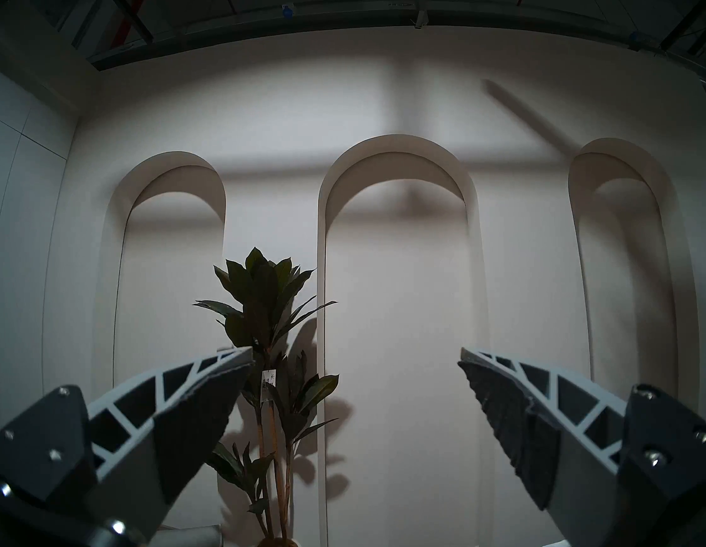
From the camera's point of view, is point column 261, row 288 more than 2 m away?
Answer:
No.
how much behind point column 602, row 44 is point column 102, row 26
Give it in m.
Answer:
0.79 m.
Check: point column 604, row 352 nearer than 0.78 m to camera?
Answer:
No.
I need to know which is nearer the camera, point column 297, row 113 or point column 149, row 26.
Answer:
Point column 297, row 113.
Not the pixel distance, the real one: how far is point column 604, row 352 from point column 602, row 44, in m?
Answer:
2.03 m.
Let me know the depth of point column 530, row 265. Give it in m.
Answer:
1.40 m.
